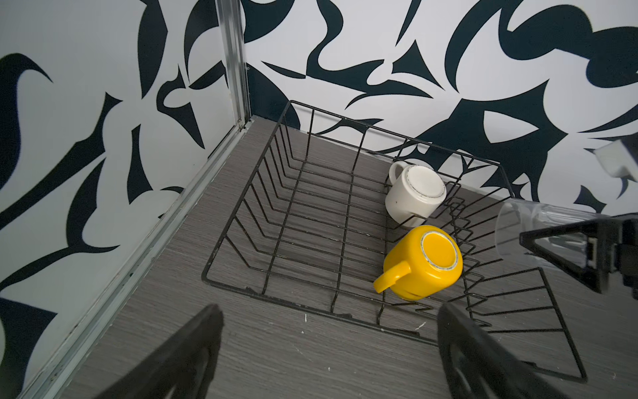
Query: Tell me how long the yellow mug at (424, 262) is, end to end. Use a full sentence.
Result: The true length of the yellow mug at (424, 262), not its pixel size, is 10.8 cm.
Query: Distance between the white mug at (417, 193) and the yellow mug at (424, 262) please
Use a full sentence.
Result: A string stretched from the white mug at (417, 193) to the yellow mug at (424, 262) would measure 12.3 cm.
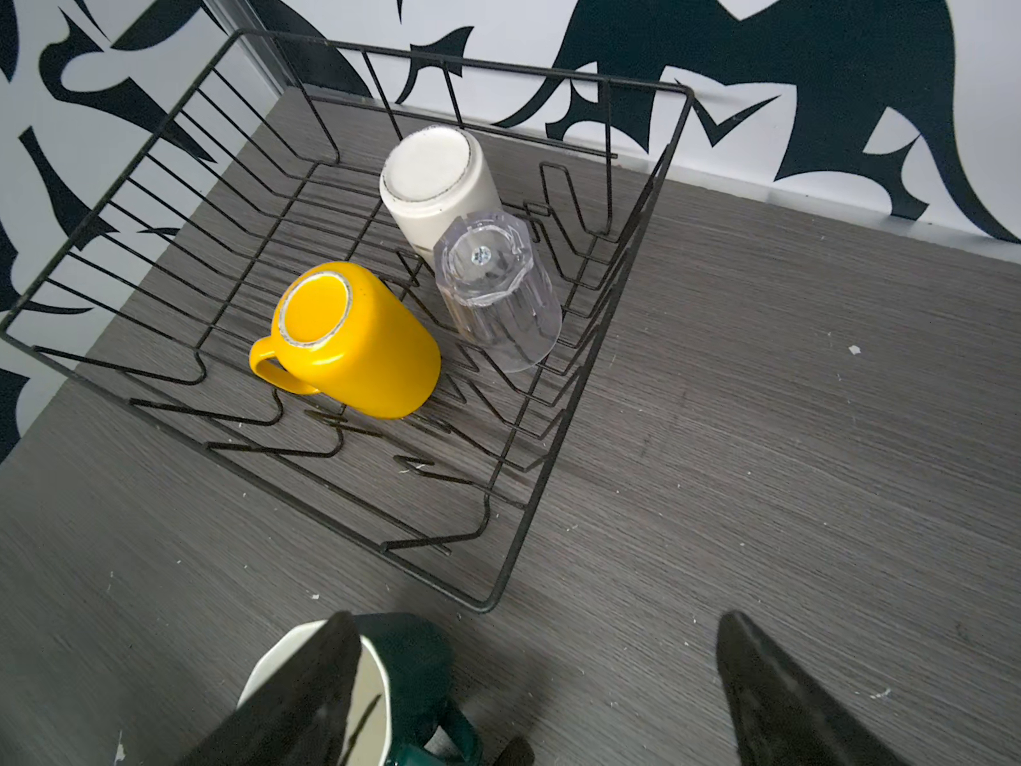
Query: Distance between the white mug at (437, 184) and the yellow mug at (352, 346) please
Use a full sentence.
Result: A string stretched from the white mug at (437, 184) to the yellow mug at (352, 346) would measure 12.5 cm.
